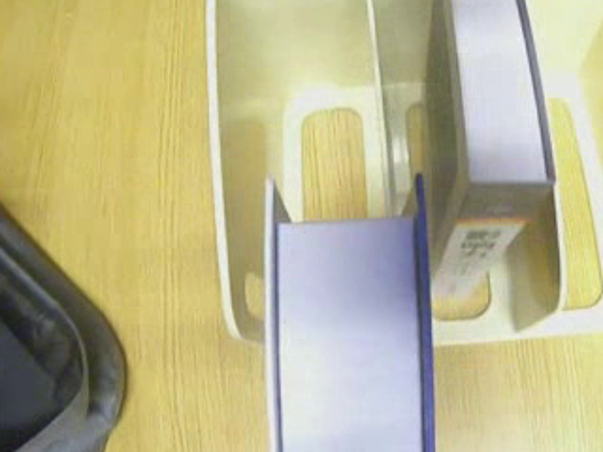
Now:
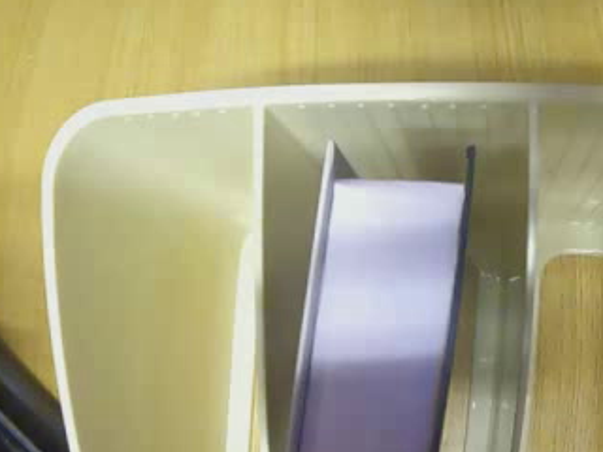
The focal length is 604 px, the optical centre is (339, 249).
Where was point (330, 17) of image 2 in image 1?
out of view
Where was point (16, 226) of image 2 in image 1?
[64, 131]
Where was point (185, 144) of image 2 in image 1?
out of view
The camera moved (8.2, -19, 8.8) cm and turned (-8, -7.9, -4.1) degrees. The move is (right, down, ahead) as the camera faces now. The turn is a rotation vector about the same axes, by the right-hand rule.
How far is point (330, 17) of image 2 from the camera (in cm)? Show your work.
In image 1: out of view, so can't triangulate
Depth ≈ 36.0 cm
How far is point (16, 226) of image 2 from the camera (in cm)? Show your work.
In image 1: (64, 131)
Lens distortion: too large to triangulate
Depth ≈ 42.3 cm
